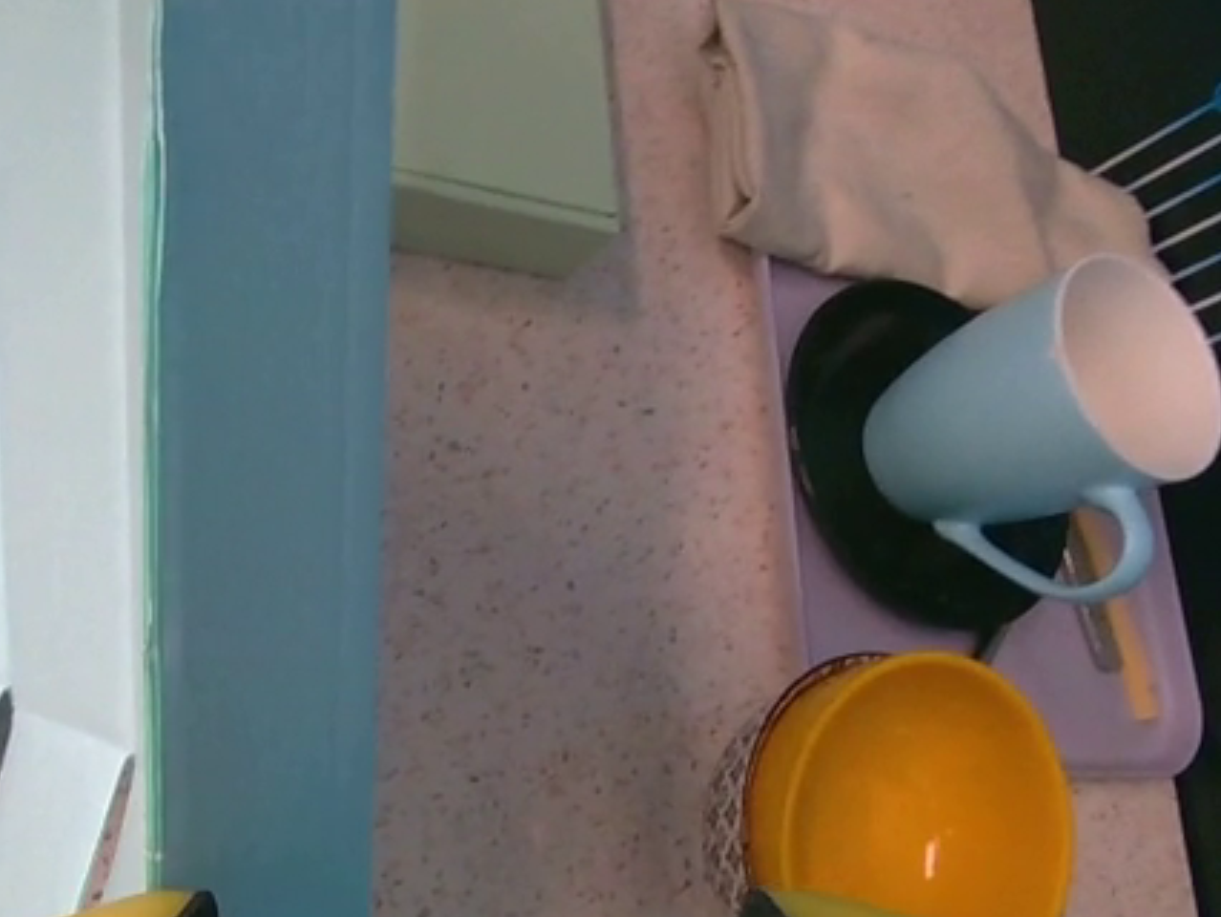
A string stretched from the bowl at [907, 789] to the mug at [1073, 396] would measure 13.8 centimeters.
For the mug at [1073, 396], the width is 9.1 centimeters.
The camera is separated from the mug at [1073, 396] by 35.8 centimeters.
